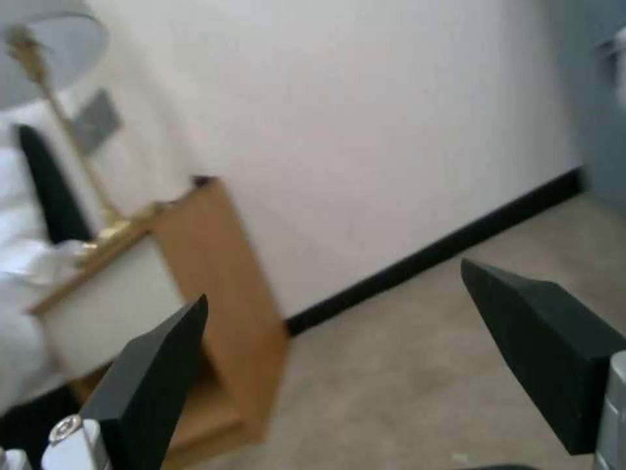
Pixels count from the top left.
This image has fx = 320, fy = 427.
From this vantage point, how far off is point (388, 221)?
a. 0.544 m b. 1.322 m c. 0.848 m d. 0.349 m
c. 0.848 m
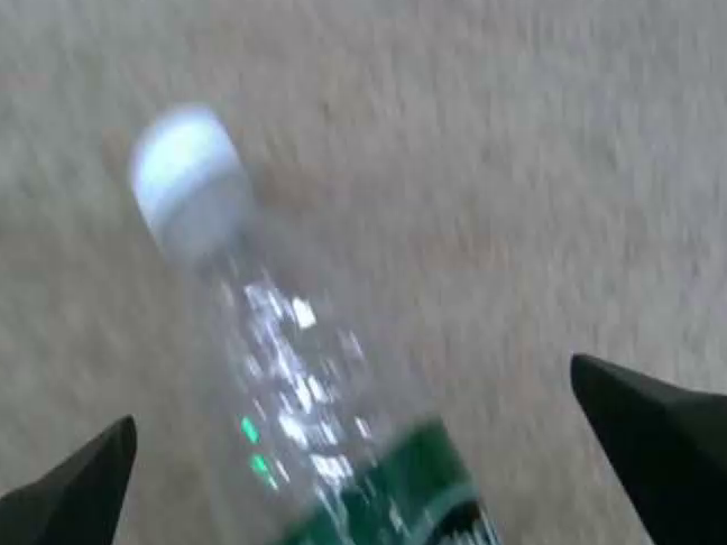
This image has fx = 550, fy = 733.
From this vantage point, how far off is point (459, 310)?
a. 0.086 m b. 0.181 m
b. 0.181 m
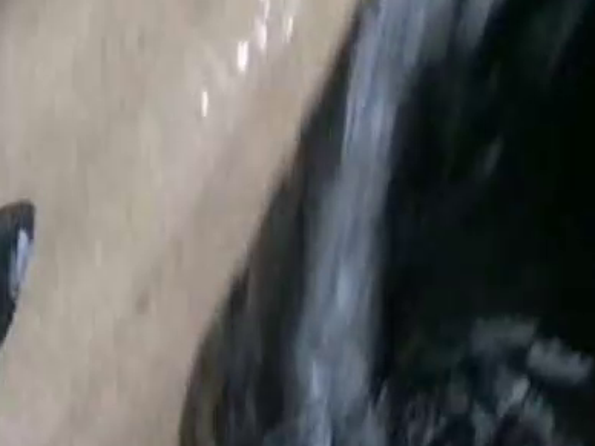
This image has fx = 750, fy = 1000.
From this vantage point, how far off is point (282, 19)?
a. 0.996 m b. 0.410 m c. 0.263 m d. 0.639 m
b. 0.410 m
